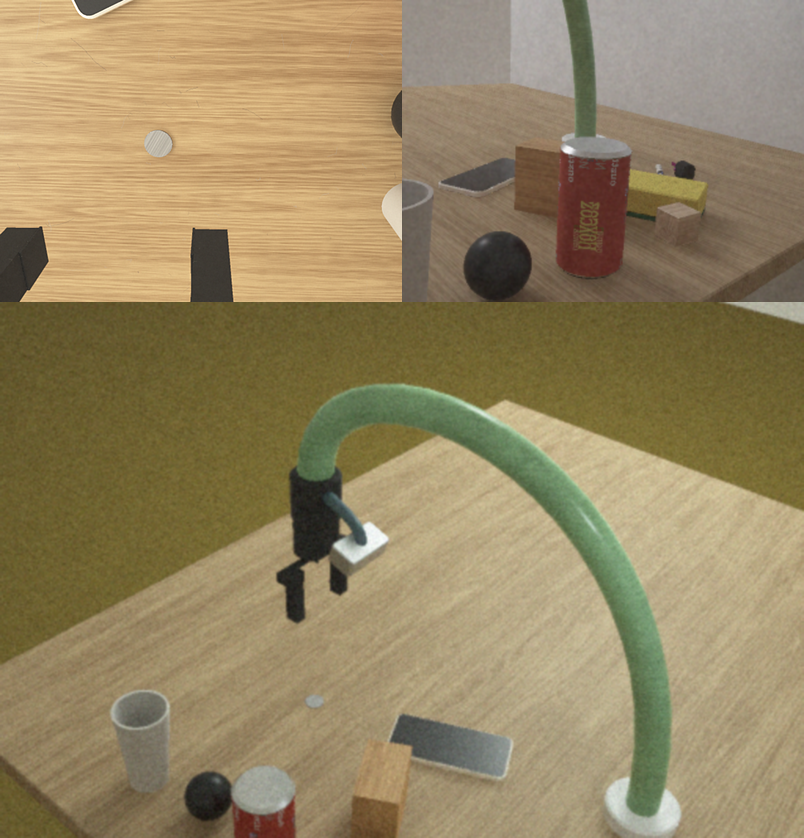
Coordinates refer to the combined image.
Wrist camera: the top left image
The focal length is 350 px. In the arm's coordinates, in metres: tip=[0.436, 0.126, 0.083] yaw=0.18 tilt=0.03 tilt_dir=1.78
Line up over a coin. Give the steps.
Coin: at (158, 143)
Where the gripper would land: (165, 132)
Offset right in the image ≈ -0.008 m
Offset up in the image ≈ -0.009 m
Image right, in the arm's axes = (cos(yaw), sin(yaw)) = (cos(0.18), sin(0.18)) = (0.984, 0.179)
Image up, in the arm's axes = (-sin(yaw), cos(yaw)) = (-0.179, 0.984)
Move = offset right · image right + offset up · image up = -0.008 · (0.984, 0.179) + (-0.009) · (-0.179, 0.984) = (-0.006, -0.010) m
Target = tip + move = (0.436, 0.126) + (-0.006, -0.010) = (0.430, 0.116) m
Length of the move = √((-0.006)² + (-0.010)²) = 0.012 m
Already lined up (within 0.02 m)? 0.012 < 0.02, so yes
